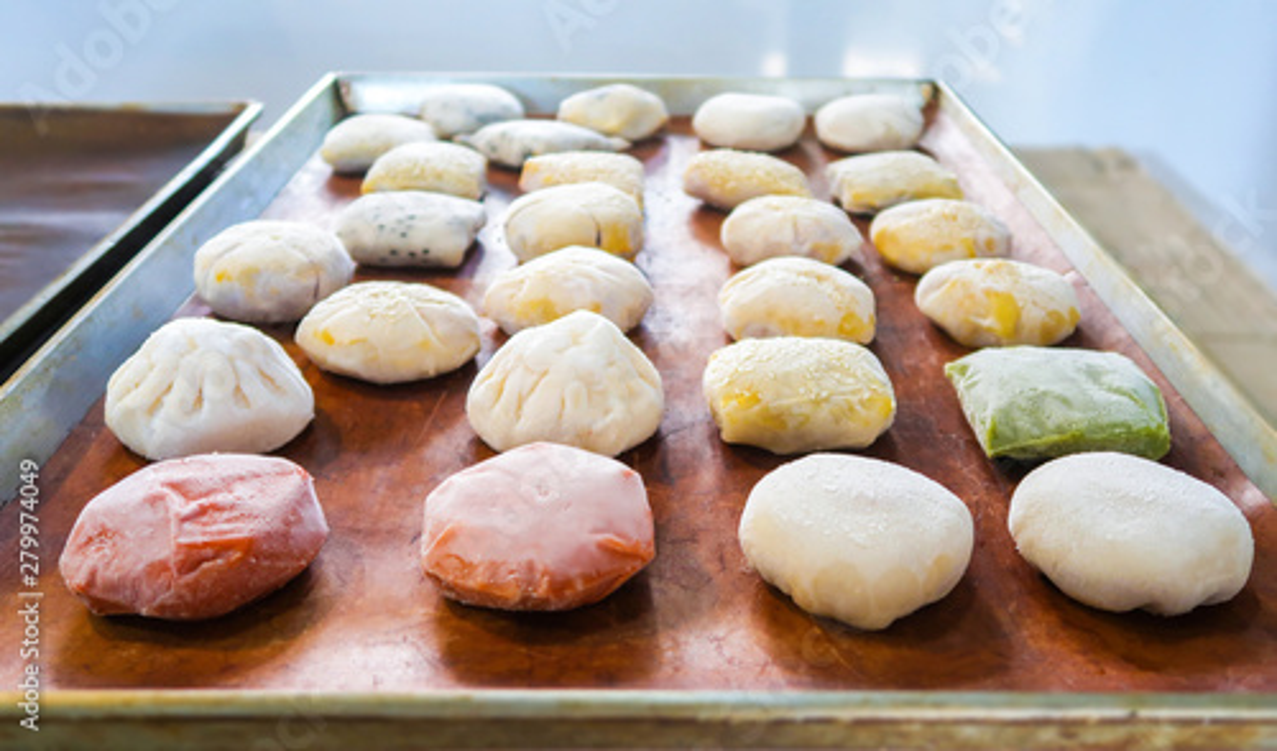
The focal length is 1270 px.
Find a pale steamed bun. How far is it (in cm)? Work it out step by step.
Position in the image: (1132, 535)
Endpoints: (1012, 504), (1250, 563)
Size in the image = √((1250 - 1012)² + (563 - 504)²) = 245 px
Real size ≈ 7.2 cm
Depth = focal length × real size / size in the image = 1270 × 7.2 / 245 = 37.3 cm
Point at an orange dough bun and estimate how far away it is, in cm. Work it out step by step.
Position in the image: (537, 530)
Endpoints: (422, 545), (649, 517)
Size in the image = √((649 - 422)² + (545 - 517)²) = 229 px
Real size ≈ 6.6 cm
Depth = focal length × real size / size in the image = 1270 × 6.6 / 229 = 36.6 cm
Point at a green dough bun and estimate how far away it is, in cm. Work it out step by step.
Position in the image: (1058, 402)
Endpoints: (953, 386), (1165, 417)
Size in the image = √((1165 - 953)² + (417 - 386)²) = 214 px
Real size ≈ 7.3 cm
Depth = focal length × real size / size in the image = 1270 × 7.3 / 214 = 43.3 cm
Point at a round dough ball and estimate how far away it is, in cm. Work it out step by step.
Position in the image: (195, 537)
Endpoints: (60, 568), (323, 509)
Size in the image = √((323 - 60)² + (568 - 509)²) = 270 px
Real size ≈ 7.7 cm
Depth = focal length × real size / size in the image = 1270 × 7.7 / 270 = 36.2 cm
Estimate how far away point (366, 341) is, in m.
0.465
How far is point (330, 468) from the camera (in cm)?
42.9
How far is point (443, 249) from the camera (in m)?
0.549
